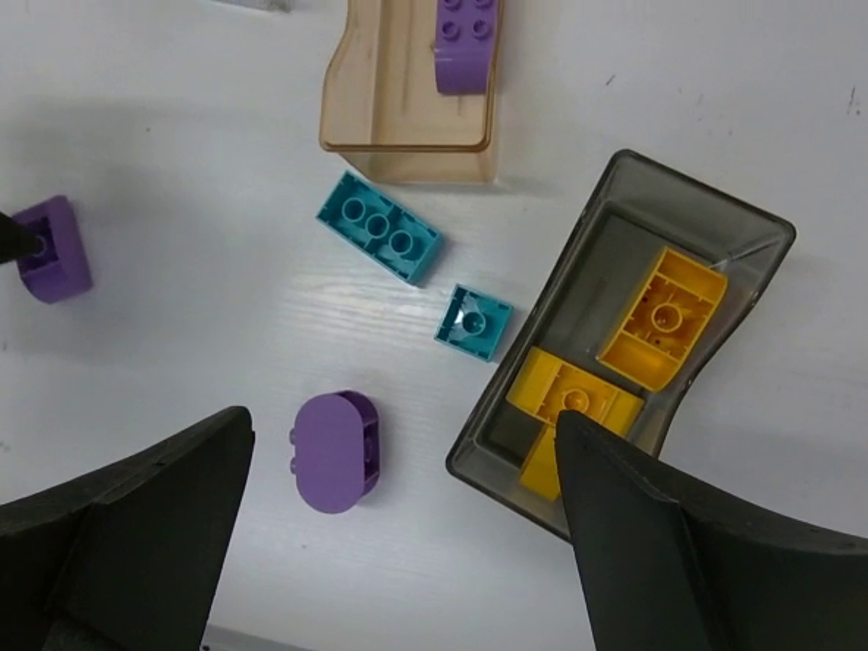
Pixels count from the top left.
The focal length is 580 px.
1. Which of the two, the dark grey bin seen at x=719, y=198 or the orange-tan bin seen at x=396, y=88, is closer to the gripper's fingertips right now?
The dark grey bin.
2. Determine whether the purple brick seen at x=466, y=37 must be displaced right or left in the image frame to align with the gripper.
Left.
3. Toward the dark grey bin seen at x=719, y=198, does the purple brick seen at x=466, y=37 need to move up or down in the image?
Down.
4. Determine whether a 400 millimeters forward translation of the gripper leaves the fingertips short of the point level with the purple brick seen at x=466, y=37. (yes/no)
No.
